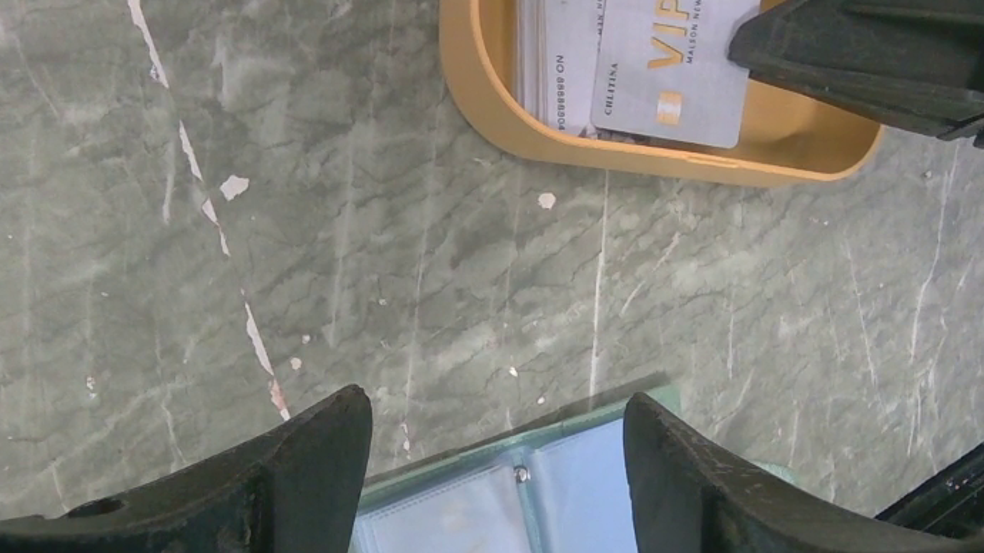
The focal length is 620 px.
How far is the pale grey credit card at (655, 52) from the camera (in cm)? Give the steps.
Real size ≈ 4.9 cm
Endpoints: (601, 44), (736, 64)
Size in pixels = √((736 − 601)² + (64 − 44)²) = 136 px
Depth = focal length × real size / size in pixels = 620 × 4.9 / 136 = 22.3 cm
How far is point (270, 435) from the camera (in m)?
0.109
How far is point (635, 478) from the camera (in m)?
0.132
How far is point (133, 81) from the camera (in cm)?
18.1
